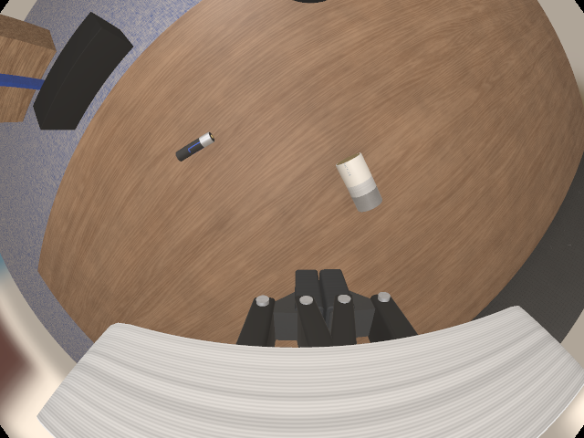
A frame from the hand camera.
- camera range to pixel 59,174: 1.107m
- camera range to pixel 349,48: 0.216m
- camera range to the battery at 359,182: 0.232m
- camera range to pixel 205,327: 0.324m
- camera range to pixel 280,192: 0.266m
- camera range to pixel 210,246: 0.284m
